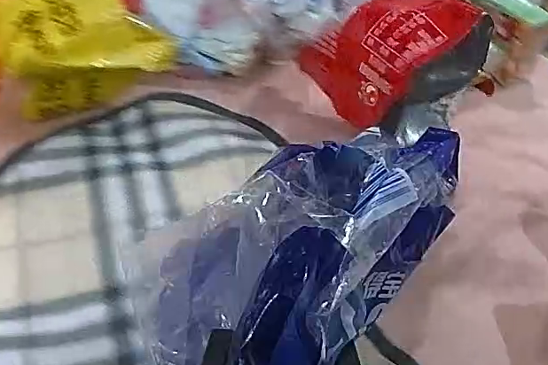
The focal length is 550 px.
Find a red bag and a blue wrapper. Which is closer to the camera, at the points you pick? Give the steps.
Red bag: pixel (362, 65), depth ≈ 20.6 cm
Blue wrapper: pixel (293, 260), depth ≈ 11.2 cm
Comparison: 11.2 < 20.6
Closer: blue wrapper
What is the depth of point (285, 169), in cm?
13.8
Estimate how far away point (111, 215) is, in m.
0.176
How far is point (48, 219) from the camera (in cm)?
16.9
